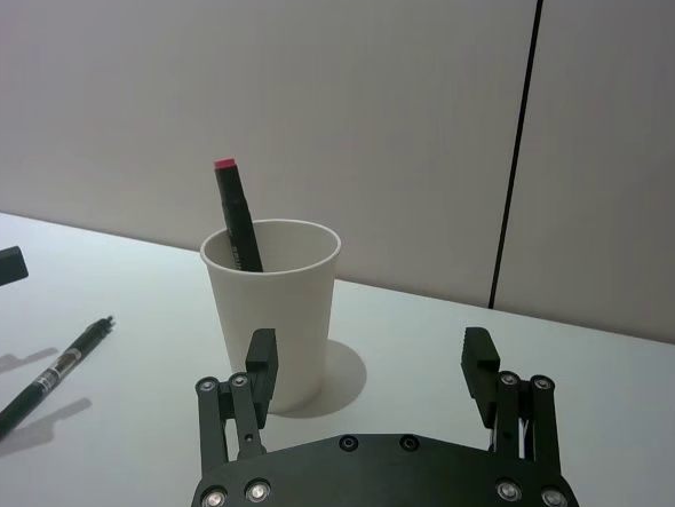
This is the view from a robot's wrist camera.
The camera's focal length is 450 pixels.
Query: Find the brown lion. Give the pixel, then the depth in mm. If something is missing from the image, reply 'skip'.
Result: skip
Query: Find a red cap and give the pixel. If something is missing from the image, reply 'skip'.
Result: 235,212
